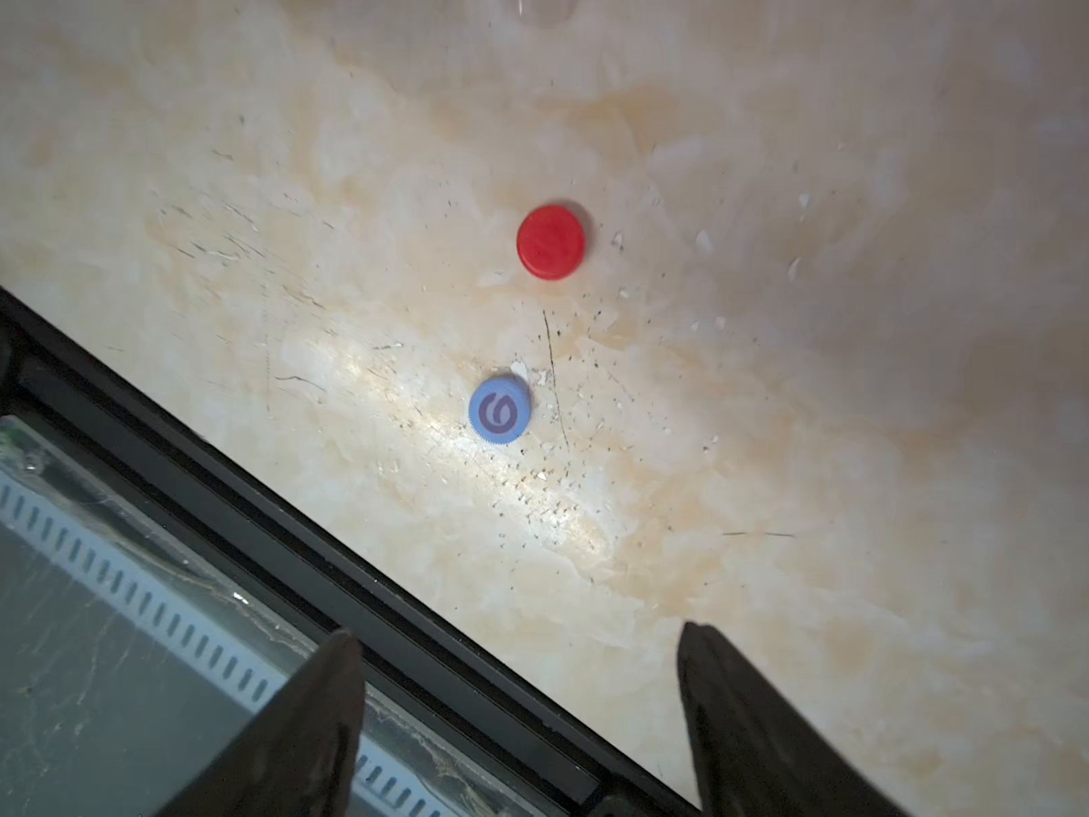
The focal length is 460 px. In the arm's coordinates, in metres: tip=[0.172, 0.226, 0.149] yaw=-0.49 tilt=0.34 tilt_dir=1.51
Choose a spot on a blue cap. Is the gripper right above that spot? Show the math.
Blue cap: pixel (498, 404)
Where the gripper would land: (564, 454)
Error right in the picture ≈ -0.034 m
Error up in the picture ≈ 0.025 m
Picture right, in the arm's axes = (cos(yaw), sin(yaw)) = (cos(-0.49), sin(-0.49)) = (0.882, -0.471)
Picture up, in the arm's axes = (-sin(yaw), cos(yaw)) = (0.471, 0.882)
Move = error right * picture right + error up * picture up = -0.034 * (0.882, -0.471) + 0.025 * (0.471, 0.882) = (-0.018, 0.038) m
New position = tip + move = (0.172, 0.226) + (-0.018, 0.038) = (0.154, 0.264) m
Length of the move = sqrt((-0.018)^2 + 0.038^2) = 0.042 m
Lined up (within 0.02 m)? 0.042 >= 0.02, so no
